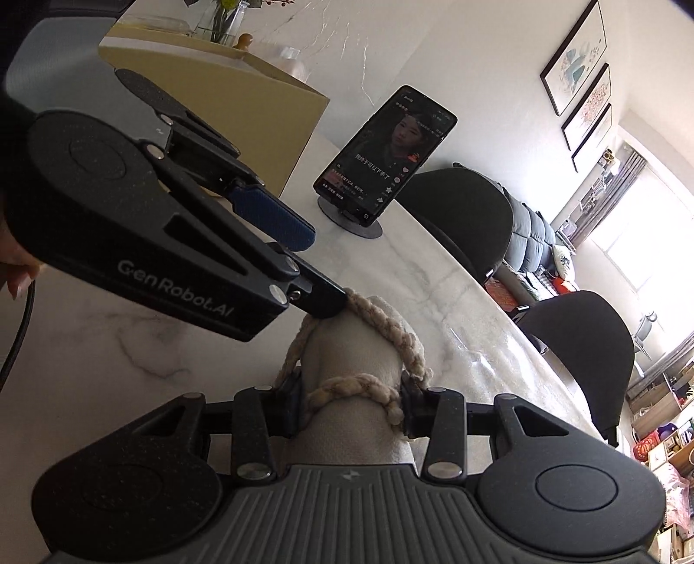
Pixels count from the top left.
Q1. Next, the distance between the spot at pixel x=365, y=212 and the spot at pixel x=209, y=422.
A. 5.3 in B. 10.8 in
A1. B. 10.8 in

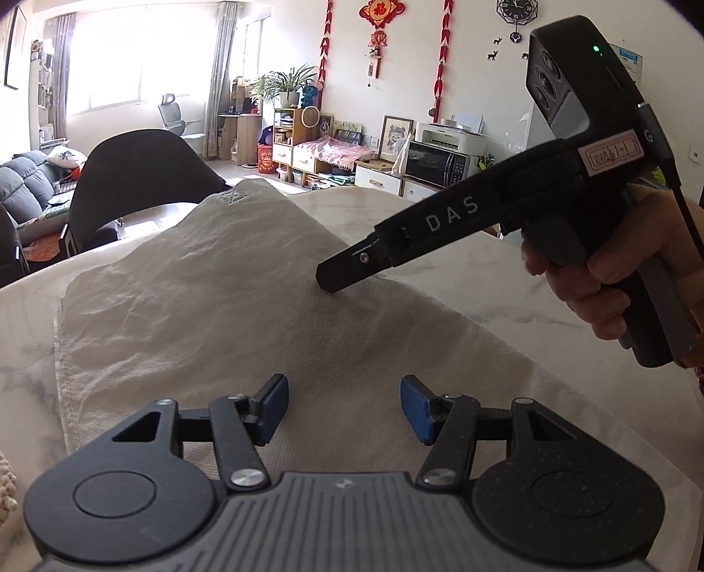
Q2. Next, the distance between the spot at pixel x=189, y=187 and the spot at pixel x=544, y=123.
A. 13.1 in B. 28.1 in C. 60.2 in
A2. C. 60.2 in

